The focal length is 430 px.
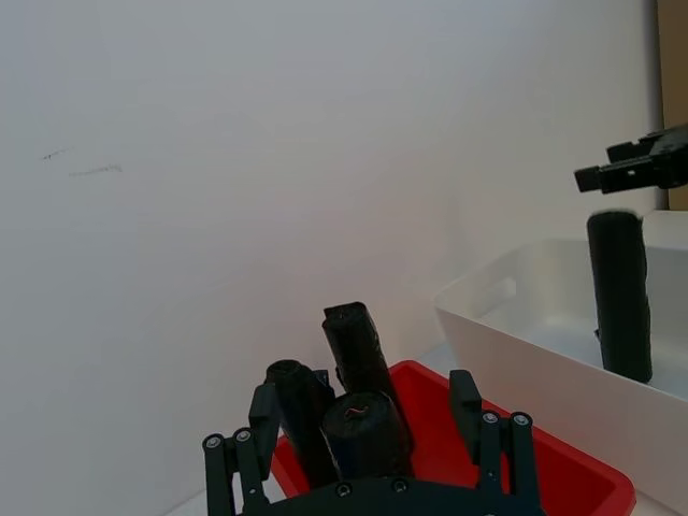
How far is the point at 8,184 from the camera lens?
34.9 centimetres

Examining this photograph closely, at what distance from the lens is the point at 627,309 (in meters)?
0.36

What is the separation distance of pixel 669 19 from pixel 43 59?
82.7 cm

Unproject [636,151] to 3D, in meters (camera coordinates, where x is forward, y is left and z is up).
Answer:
(0.349, -0.242, 0.084)

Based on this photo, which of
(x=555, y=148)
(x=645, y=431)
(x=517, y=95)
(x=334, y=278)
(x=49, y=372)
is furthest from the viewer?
(x=555, y=148)

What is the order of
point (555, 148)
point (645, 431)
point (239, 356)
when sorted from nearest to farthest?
point (645, 431) → point (239, 356) → point (555, 148)

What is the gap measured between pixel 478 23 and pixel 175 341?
1.737ft

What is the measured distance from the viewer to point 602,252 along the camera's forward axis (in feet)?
1.16

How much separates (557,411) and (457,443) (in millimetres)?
102

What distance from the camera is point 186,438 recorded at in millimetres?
436

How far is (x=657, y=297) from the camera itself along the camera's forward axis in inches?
17.10

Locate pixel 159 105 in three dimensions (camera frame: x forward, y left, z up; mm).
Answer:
(394, 174, 137)

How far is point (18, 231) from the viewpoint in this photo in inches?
13.97

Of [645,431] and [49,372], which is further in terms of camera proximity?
[49,372]

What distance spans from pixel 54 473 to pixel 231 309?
0.700ft

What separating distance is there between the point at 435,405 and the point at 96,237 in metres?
0.36

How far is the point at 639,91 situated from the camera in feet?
2.35

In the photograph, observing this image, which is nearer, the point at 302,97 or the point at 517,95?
the point at 302,97

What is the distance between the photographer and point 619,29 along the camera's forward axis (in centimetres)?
66.8

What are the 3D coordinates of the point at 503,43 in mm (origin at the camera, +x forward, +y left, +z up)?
(566, -213, 280)

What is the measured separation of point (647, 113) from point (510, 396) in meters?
0.63

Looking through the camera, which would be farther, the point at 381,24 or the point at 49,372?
the point at 381,24

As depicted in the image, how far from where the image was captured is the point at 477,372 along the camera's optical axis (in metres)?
0.43
